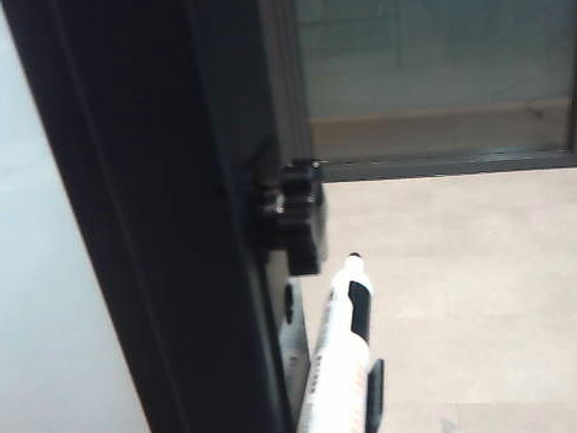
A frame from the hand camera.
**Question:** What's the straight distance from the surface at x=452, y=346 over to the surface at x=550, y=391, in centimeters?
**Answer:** 24.5

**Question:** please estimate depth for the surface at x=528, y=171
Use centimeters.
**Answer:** 213.2

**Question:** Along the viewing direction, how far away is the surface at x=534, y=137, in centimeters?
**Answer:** 208.4

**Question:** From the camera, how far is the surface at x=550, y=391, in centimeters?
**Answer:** 115.3

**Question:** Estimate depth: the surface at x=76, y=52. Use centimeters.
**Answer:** 8.3

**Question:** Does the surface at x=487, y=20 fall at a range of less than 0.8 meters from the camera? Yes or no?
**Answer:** no

